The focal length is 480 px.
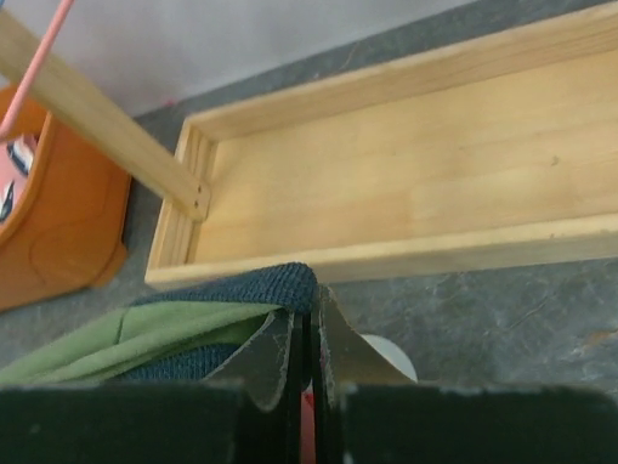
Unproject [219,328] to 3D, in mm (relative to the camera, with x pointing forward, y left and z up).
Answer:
(148, 28, -30)

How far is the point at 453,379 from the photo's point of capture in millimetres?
403

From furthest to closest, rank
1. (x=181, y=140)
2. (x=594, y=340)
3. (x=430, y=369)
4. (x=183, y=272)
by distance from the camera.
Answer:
(x=181, y=140) → (x=183, y=272) → (x=430, y=369) → (x=594, y=340)

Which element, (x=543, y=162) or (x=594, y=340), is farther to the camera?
(x=543, y=162)

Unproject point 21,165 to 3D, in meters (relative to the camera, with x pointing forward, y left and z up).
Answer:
(0.668, 0.405, 0.093)

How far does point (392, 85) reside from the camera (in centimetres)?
53.6

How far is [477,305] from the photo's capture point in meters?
0.42

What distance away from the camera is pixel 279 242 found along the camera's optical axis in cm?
53.9

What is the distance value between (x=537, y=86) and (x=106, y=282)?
573 mm

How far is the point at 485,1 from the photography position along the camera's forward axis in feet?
1.89

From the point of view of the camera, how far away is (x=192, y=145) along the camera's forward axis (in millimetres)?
622

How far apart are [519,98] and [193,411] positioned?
20.88 inches

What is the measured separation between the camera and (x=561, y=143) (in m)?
0.45

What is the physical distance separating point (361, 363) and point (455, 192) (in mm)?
415

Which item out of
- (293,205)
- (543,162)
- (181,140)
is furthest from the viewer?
(181,140)

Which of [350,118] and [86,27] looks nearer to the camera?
[350,118]

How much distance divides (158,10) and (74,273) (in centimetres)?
36.2

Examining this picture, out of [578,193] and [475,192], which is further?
[475,192]

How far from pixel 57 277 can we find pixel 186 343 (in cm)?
51.3

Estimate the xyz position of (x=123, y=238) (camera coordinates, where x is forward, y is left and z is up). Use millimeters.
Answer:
(665, 259, -9)

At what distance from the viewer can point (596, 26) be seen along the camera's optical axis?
448 millimetres

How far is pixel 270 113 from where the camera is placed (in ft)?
1.97

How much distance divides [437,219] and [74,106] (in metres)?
0.36
